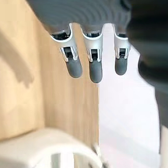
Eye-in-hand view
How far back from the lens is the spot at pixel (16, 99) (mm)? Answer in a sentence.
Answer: In camera coordinates, the spot at pixel (16, 99) has a depth of 140 mm.
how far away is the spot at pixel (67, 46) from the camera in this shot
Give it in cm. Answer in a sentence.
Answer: The distance from the camera to the spot at pixel (67, 46) is 13.6 cm.
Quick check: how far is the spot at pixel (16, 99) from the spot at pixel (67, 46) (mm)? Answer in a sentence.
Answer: In the real scene, the spot at pixel (16, 99) and the spot at pixel (67, 46) are separated by 63 mm, point to point.
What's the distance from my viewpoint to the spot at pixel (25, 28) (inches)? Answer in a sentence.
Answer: The spot at pixel (25, 28) has a depth from the camera of 5.7 in.
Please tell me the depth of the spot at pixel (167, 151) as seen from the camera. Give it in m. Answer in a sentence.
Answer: The estimated depth of the spot at pixel (167, 151) from the camera is 0.065 m.
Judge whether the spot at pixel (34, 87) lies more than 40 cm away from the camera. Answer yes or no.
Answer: No
